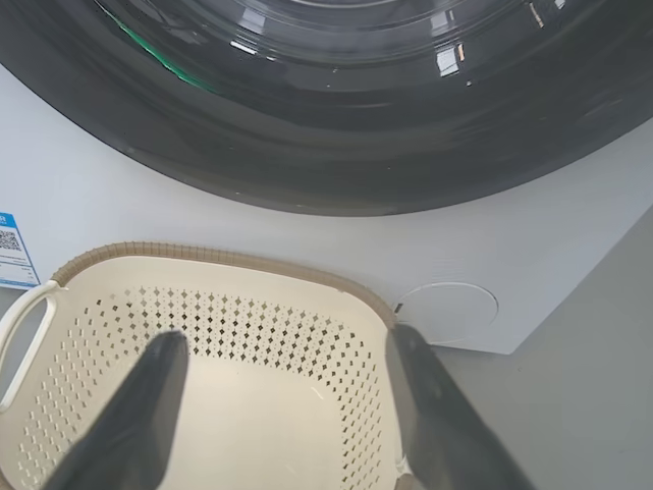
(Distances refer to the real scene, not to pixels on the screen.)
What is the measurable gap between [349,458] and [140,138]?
0.32 meters

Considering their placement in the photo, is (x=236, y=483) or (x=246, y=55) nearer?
(x=246, y=55)

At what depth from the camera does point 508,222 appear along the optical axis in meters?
0.40

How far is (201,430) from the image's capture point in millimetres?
450

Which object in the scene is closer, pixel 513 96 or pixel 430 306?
pixel 513 96

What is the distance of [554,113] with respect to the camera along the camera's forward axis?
0.944ft

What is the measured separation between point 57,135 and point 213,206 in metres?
0.12

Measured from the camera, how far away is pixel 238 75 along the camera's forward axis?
0.973 feet

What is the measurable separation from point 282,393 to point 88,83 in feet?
1.08

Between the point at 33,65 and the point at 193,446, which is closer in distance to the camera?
the point at 33,65

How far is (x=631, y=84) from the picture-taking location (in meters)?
0.27

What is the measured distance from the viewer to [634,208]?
1.279 feet

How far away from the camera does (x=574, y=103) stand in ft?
0.93

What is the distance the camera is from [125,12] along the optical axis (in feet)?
0.88

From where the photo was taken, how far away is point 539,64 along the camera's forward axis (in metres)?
0.28

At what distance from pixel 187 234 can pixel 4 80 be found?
0.17 meters

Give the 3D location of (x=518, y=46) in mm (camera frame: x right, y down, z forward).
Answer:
(106, -110, 283)

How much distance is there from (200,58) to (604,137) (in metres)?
0.24

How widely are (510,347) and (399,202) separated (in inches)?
11.46

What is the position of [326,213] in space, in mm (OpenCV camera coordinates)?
(0, -21, 347)

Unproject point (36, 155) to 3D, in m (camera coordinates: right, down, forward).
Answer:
(-0.211, -0.065, 0.353)
